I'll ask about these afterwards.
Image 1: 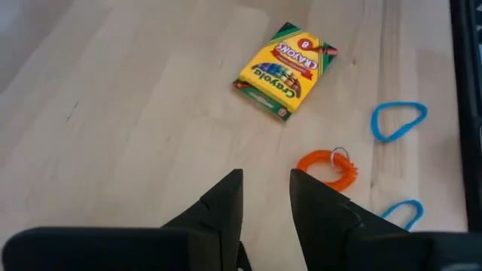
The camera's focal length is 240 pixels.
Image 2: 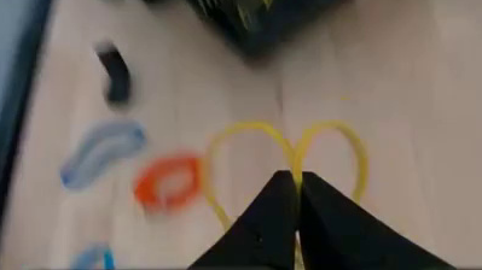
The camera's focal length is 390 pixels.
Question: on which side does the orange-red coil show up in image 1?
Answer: right

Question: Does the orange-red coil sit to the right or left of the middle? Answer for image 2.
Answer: left

